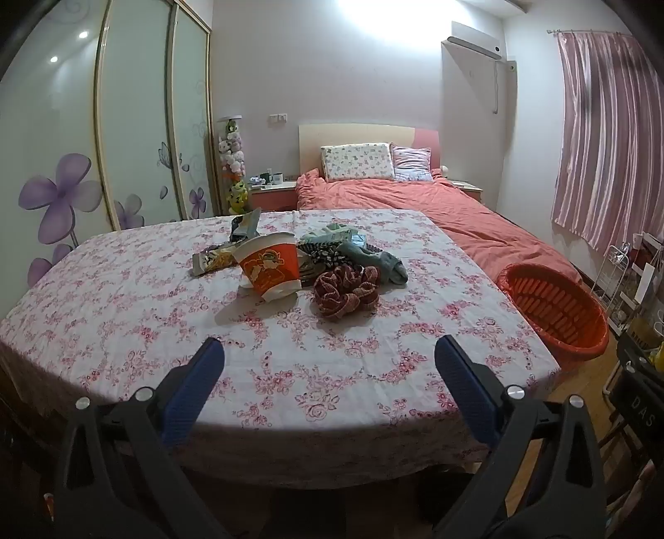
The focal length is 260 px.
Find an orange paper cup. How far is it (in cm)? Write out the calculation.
Location: (268, 259)
Edge pixels: (260, 236), (280, 297)
Span in the image = √((280 − 260)² + (297 − 236)²) = 64 px
Real span ≈ 8.6 cm
Depth = focal length × real span ÷ span in the image = 260 × 8.6 ÷ 64 = 34.9 cm
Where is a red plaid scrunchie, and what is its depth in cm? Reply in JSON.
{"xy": [344, 289], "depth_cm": 34.0}
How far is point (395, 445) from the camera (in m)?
0.204
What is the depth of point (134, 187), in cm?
102.2
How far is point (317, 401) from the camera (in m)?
0.217
